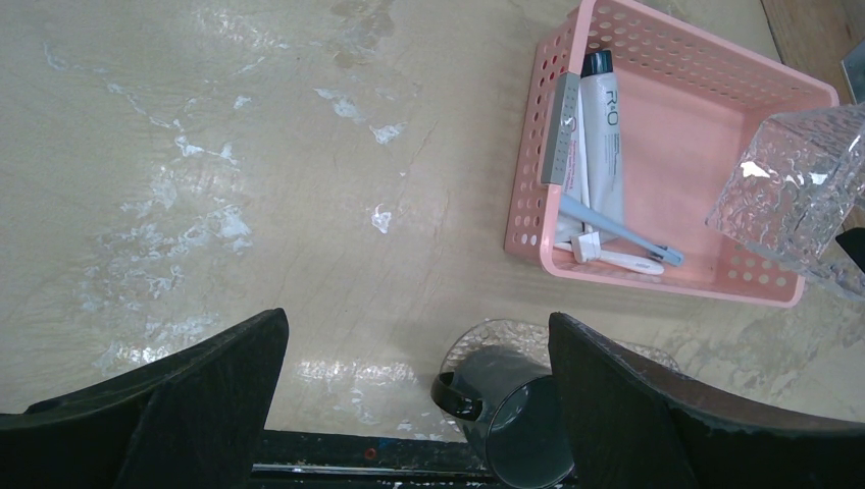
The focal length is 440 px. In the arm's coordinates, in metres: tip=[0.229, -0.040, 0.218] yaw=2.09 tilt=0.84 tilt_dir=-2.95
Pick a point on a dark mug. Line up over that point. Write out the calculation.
Dark mug: pixel (497, 392)
Where the gripper would land: (337, 261)
Gap right in the picture: about 0.104 m
Gap up in the picture: about -0.090 m
Picture right, in the arm's axes = (cos(yaw), sin(yaw)) = (cos(2.09), sin(2.09)) = (-0.496, 0.868)
Picture up, in the arm's axes = (-sin(yaw), cos(yaw)) = (-0.868, -0.496)
Move = gap right * picture right + gap up * picture up = 0.104 * (-0.496, 0.868) + (-0.090) * (-0.868, -0.496) = (0.027, 0.135) m
Goal = tip + move = (0.229, -0.040) + (0.027, 0.135) = (0.256, 0.095) m
Distance to move = sqrt(0.027^2 + 0.135^2) = 0.138 m
Already lined up (within 0.02 m)? 0.138 >= 0.02, so no
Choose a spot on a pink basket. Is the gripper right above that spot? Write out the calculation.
Pink basket: pixel (701, 89)
Where the gripper would land: (337, 261)
Gap right in the picture: about 0.356 m
Gap up in the picture: about 0.165 m
Picture right, in the arm's axes = (cos(yaw), sin(yaw)) = (cos(2.09), sin(2.09)) = (-0.496, 0.868)
Picture up, in the arm's axes = (-sin(yaw), cos(yaw)) = (-0.868, -0.496)
Move = gap right * picture right + gap up * picture up = 0.356 * (-0.496, 0.868) + 0.165 * (-0.868, -0.496) = (-0.320, 0.227) m
Goal = tip + move = (0.229, -0.040) + (-0.320, 0.227) = (-0.091, 0.187) m
Distance to move = sqrt((-0.320)^2 + 0.227^2) = 0.392 m
Lined up (within 0.02 m)? 0.392 >= 0.02, so no
